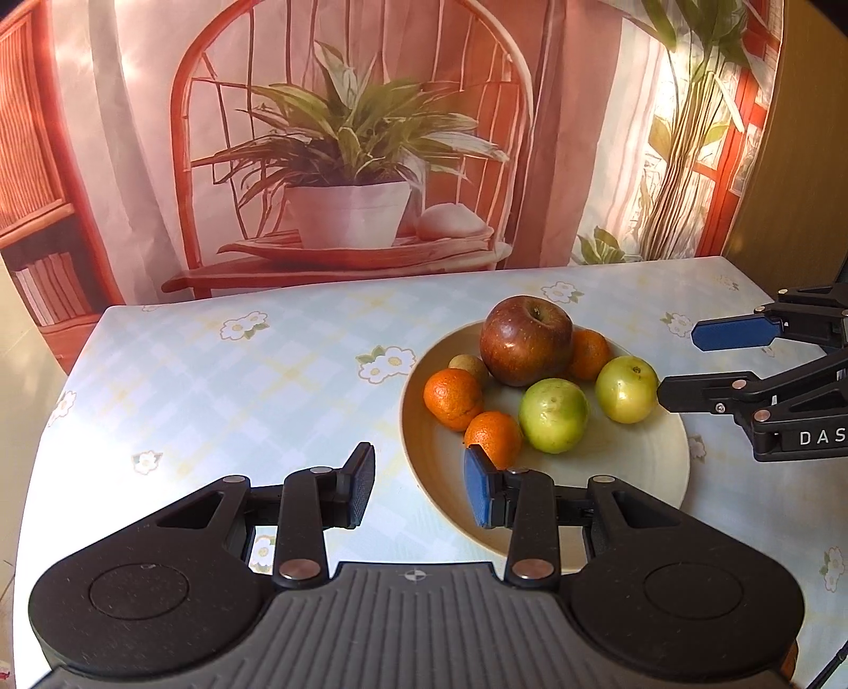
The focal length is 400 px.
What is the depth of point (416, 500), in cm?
22.1
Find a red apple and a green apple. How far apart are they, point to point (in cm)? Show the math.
Red apple: pixel (525, 338), depth ≈ 24.4 cm
Green apple: pixel (555, 407), depth ≈ 21.7 cm
Gap across the image ≈ 4.2 cm
Depth gap = 24.4 - 21.7 = 2.7 cm
Total distance = √(gap across the image² + depth gap²) = √(4.2² + 2.7²) = 5.0 cm
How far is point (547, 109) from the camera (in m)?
0.384
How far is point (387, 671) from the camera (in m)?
0.038
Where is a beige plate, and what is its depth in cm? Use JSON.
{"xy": [649, 453], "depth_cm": 23.4}
